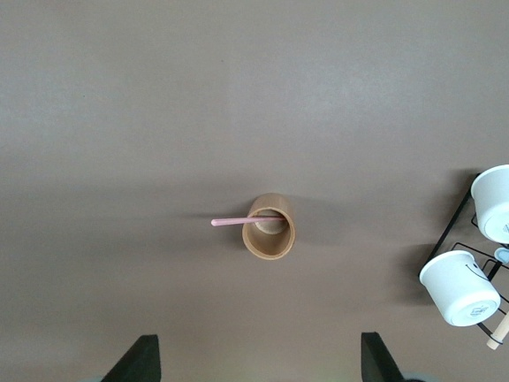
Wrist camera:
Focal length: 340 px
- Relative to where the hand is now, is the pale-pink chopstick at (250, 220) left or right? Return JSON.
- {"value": "left"}
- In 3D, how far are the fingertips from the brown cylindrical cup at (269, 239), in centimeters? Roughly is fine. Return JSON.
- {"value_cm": 41}
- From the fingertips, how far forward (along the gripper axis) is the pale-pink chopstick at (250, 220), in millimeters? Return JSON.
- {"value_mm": 355}
